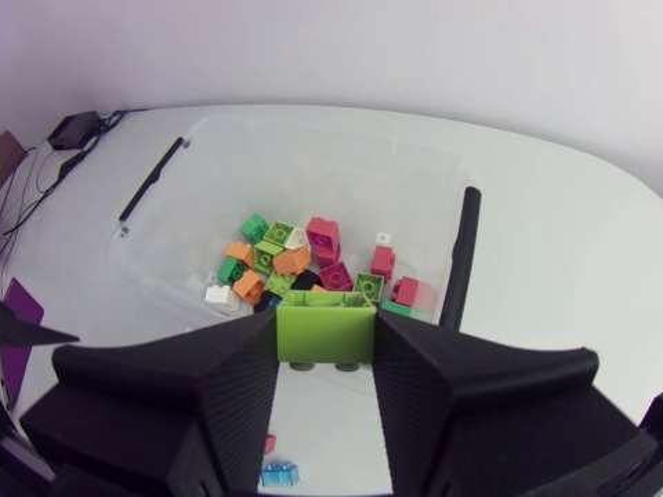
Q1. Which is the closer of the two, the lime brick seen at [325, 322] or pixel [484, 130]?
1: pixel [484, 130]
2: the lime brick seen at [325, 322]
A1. 2: the lime brick seen at [325, 322]

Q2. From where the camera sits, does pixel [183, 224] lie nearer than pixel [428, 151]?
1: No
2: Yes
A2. 1: No

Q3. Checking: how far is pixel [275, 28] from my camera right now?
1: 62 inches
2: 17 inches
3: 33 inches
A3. 2: 17 inches

